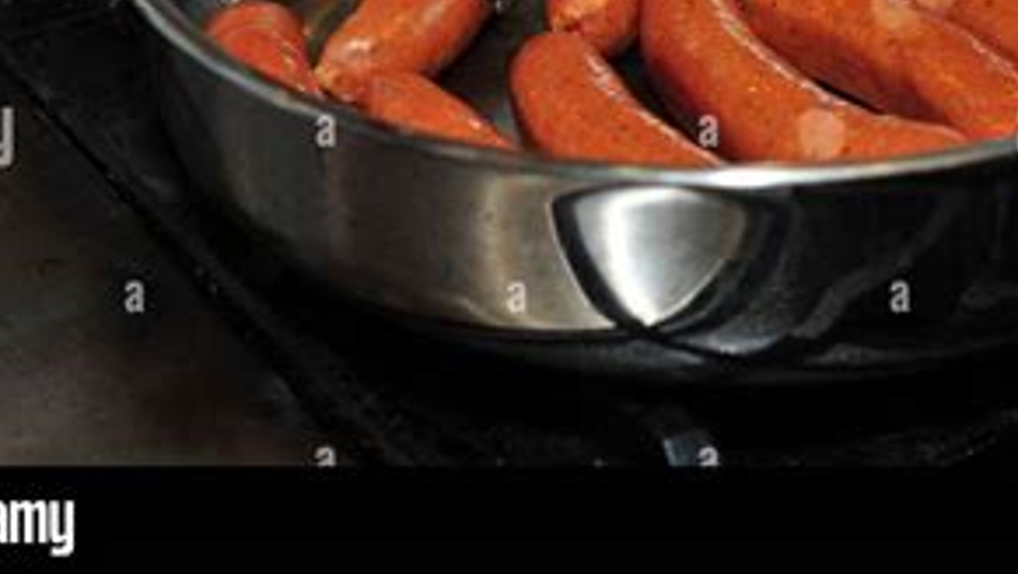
From the look of it, the browned sausage near (753, 85) is 0.877m from the camera.
A gripper closing on the browned sausage near (753, 85) needs an opening of about 0.027m.
